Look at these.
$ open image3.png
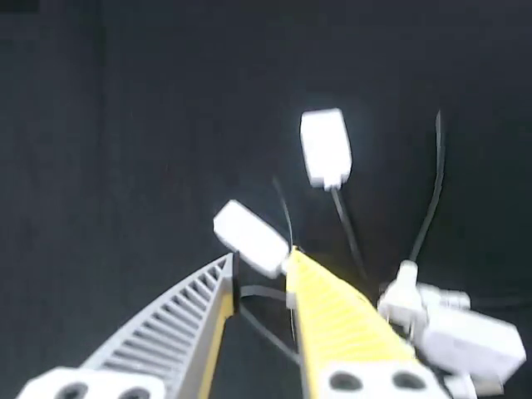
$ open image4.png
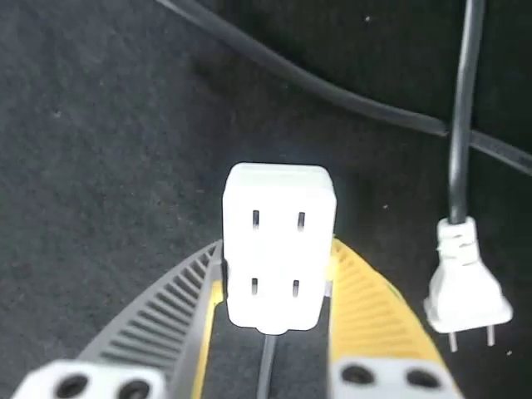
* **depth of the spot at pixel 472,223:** 10.9 centimeters
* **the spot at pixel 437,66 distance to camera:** 10.6 centimeters
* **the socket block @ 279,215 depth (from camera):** 9.7 centimeters
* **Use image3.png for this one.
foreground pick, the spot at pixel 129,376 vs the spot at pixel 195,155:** the spot at pixel 129,376
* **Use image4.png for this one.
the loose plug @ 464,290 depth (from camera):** 11.6 centimeters
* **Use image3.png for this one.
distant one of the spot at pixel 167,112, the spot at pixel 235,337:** the spot at pixel 167,112
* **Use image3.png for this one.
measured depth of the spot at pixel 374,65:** 30.2 centimeters
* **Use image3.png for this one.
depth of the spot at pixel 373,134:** 28.4 centimeters
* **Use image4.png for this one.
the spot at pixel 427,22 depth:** 10.3 centimeters
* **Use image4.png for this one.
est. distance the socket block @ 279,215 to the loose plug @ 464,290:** 6.5 centimeters
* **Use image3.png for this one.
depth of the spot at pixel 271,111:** 29.4 centimeters
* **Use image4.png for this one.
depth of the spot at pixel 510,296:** 13.1 centimeters
